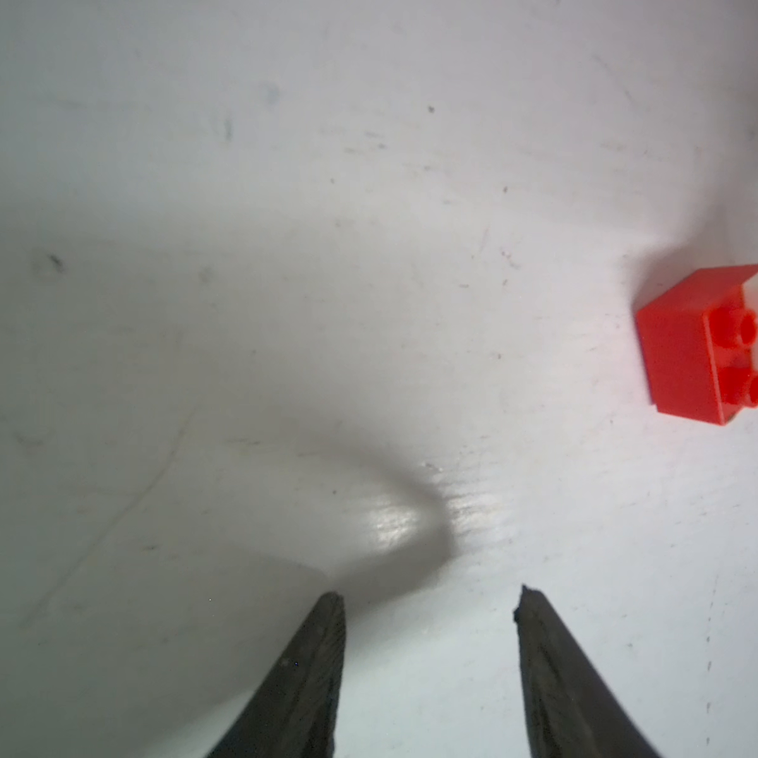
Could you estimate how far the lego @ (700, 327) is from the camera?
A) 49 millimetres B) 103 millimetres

B

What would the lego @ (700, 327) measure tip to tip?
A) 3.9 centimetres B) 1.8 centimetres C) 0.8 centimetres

A

